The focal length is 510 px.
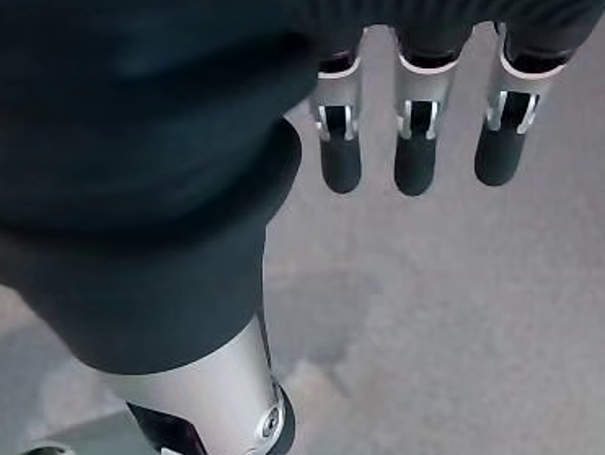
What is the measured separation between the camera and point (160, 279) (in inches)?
3.60

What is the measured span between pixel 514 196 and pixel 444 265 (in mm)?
115

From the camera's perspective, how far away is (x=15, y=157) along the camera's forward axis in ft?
0.238

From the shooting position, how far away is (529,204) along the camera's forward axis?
56.4cm

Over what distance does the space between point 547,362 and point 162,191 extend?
1.759 ft

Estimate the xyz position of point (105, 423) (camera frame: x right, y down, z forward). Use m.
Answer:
(-0.107, 0.107, 0.284)

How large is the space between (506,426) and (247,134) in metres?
0.516

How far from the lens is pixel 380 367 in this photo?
514 millimetres

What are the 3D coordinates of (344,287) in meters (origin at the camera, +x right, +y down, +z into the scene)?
(0.044, 0.064, 0.540)

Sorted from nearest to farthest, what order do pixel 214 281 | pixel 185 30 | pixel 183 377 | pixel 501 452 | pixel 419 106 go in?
pixel 185 30
pixel 214 281
pixel 183 377
pixel 419 106
pixel 501 452

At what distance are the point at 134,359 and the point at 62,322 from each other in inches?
0.72

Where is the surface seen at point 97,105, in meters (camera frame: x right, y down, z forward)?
(-0.024, -0.014, 0.068)

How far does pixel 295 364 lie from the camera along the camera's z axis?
51.7 centimetres

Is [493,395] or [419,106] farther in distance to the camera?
[493,395]

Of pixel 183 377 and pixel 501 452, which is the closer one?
pixel 183 377

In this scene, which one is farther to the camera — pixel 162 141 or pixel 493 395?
pixel 493 395

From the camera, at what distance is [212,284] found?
0.323ft

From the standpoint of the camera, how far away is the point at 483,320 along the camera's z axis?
1.728 ft

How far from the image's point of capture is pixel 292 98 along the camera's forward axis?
0.082 meters

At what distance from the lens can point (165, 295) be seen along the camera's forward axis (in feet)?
0.314

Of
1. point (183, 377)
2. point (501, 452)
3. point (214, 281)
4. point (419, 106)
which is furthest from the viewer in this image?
point (501, 452)

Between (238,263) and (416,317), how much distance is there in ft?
1.504

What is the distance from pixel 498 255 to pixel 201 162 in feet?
1.717
